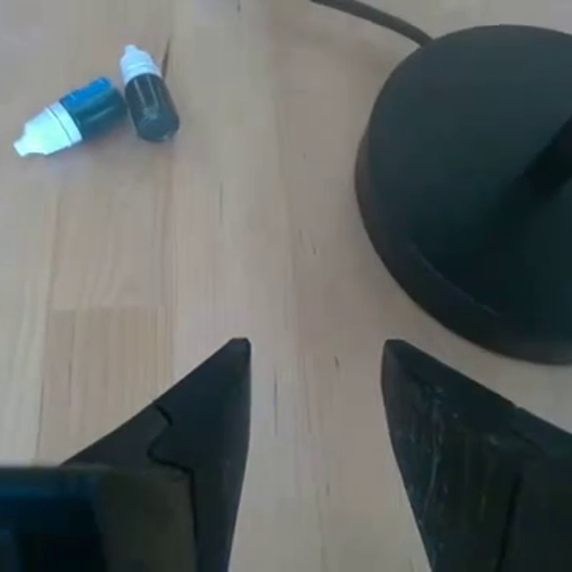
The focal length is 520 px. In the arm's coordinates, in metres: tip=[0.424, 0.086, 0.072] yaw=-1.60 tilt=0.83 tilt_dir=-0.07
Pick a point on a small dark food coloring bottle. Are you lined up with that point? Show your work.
Small dark food coloring bottle: at (148, 96)
Spot straight below the gripper: (288, 440)
Gap right in the picture ≈ -0.059 m
Gap up in the picture ≈ 0.132 m
Picture right, in the arm's axes = (cos(yaw), sin(yaw)) = (cos(-1.60), sin(-1.60)) = (-0.029, -1.000)
Picture up, in the arm's axes = (-sin(yaw), cos(yaw)) = (1.000, -0.029)
Move = gap right * picture right + gap up * picture up = -0.059 * (-0.029, -1.000) + 0.132 * (1.000, -0.029) = (0.134, 0.055) m
Goal = tip + move = (0.424, 0.086) + (0.134, 0.055) = (0.558, 0.141) m
Length of the move = sqrt(0.134^2 + 0.055^2) = 0.145 m
Lined up (within 0.02 m)? 0.145 >= 0.02, so no
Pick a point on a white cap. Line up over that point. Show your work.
White cap: at (53, 134)
Spot straight below the gripper: (288, 440)
Gap right in the picture ≈ -0.096 m
Gap up in the picture ≈ 0.115 m
Picture right, in the arm's axes = (cos(yaw), sin(yaw)) = (cos(-1.60), sin(-1.60)) = (-0.029, -1.000)
Picture up, in the arm's axes = (-sin(yaw), cos(yaw)) = (1.000, -0.029)
Move = gap right * picture right + gap up * picture up = -0.096 * (-0.029, -1.000) + 0.115 * (1.000, -0.029) = (0.118, 0.093) m
Goal = tip + move = (0.424, 0.086) + (0.118, 0.093) = (0.542, 0.179) m
Length of the move = sqrt(0.118^2 + 0.093^2) = 0.150 m
Lined up before moving (within 0.02 m)? 0.150 >= 0.02, so no
